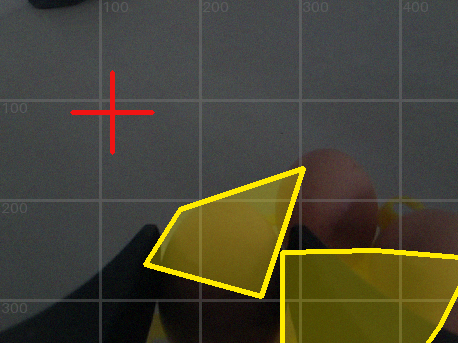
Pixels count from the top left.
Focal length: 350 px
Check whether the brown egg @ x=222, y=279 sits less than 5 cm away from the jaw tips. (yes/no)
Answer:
yes
